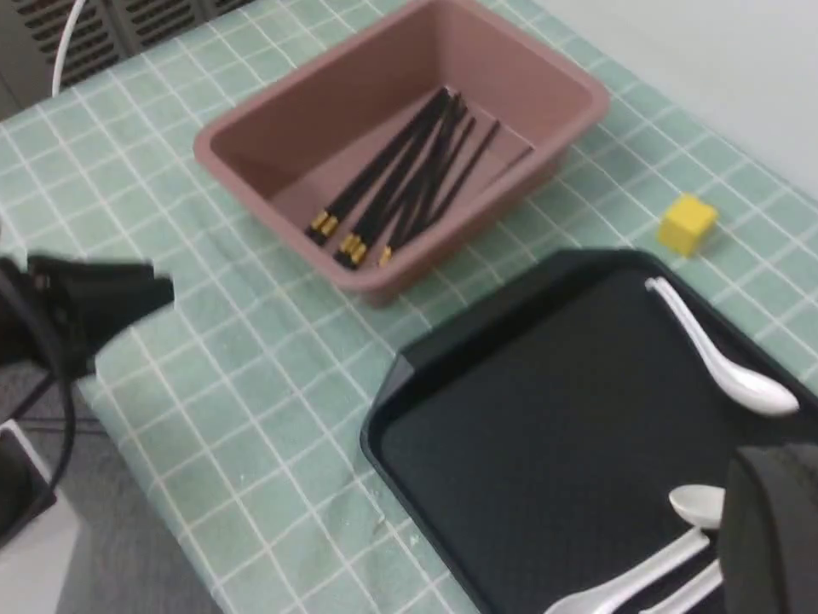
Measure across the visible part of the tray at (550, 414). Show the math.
Real size ≈ 24.7 cm
Edges: (601, 251), (669, 540)
Apparent size = √((669 − 601)² + (540 − 251)²) = 297 px
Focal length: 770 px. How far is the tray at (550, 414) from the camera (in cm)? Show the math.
Depth = focal length × real size / apparent size = 770 × 24.7 / 297 = 64.0 cm
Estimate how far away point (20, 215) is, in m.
0.75
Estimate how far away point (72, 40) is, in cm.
106.0
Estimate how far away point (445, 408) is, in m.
0.61
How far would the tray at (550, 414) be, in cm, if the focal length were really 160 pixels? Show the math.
Depth = focal length × real size / apparent size = 160 × 24.7 / 297 = 13.3 cm
